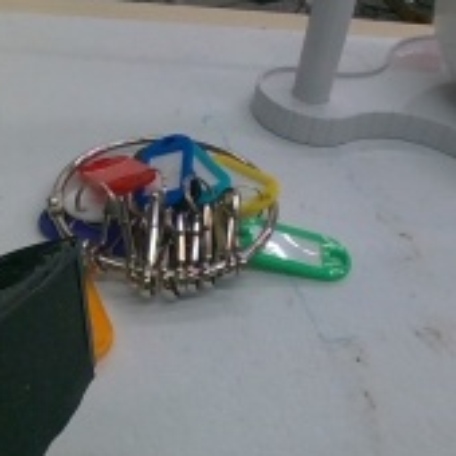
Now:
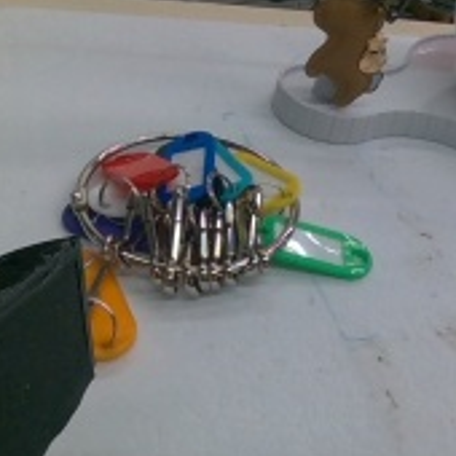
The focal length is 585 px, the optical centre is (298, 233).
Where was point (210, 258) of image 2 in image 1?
[187, 262]
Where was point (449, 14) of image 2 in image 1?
[430, 16]
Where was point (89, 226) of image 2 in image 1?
[66, 231]
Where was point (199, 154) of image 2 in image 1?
[177, 157]
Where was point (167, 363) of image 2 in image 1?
[144, 367]
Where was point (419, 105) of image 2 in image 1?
[399, 106]
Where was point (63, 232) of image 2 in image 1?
[39, 237]
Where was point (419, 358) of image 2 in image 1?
[398, 358]
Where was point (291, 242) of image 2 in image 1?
[269, 244]
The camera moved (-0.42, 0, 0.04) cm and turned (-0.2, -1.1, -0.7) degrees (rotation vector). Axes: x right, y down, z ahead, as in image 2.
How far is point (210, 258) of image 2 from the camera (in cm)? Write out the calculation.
In image 1: (187, 262)
Lens distortion: small
Corrected for the turn = (187, 262) rotated by (0.2, 1.1, 0.7) degrees = (198, 259)
Shift in x = 198 − 210 = -12 px
Pixels from centre = 198 − 298 = -100 px
Depth = (focal length × move right − pixels from centre × move ahead) ÷ shift = (585 × (-0.42) − (-100) × 0.04) ÷ (-12) = (-245.7 − (-4)) ÷ (-12) = -241.7 ÷ (-12) = 20.1 cm
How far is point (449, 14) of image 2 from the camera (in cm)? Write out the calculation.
In image 1: (430, 16)
Lens distortion: small
Corrected for the turn = (430, 16) rotated by (0.2, 1.1, 0.7) degrees = (445, 14)
Shift in x = 445 − 449 = -4 px, too small to triangulate
Depth by eye ≈ 126.4 cm
